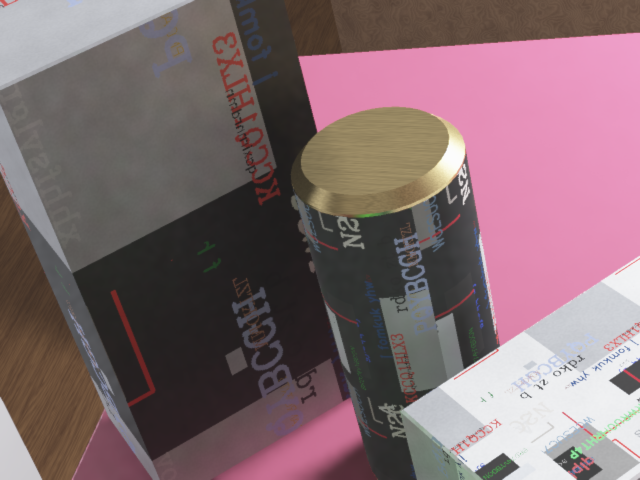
How far from the camera would you say pixel (x=15, y=293) is? Answer in centimeters.
approximately 222.1 centimeters
Is pixel (x=442, y=41) nearer the camera than the can seen at (x=395, y=264), or is it the reverse?
the can seen at (x=395, y=264)
Find the depth of pixel (x=440, y=435). Answer in centimeters.
approximately 36.9 centimeters
How far is pixel (x=483, y=204) from the can seen at (x=395, y=264)? Answer in centimeters.
approximately 20.4 centimeters
Could you estimate how far pixel (x=299, y=423) is from the camera? Answer in centimeters.
approximately 49.4 centimeters
Does the camera see pixel (x=483, y=204) at a greater distance than pixel (x=139, y=219)? (Y/N)
Y
What is the distance between pixel (x=440, y=435) and pixel (x=299, y=423), measured point to point? Answer in centimeters.
approximately 13.2 centimeters
How far does pixel (x=596, y=226) lie from the point of view of this shot? Answer in centimeters.
approximately 55.2 centimeters
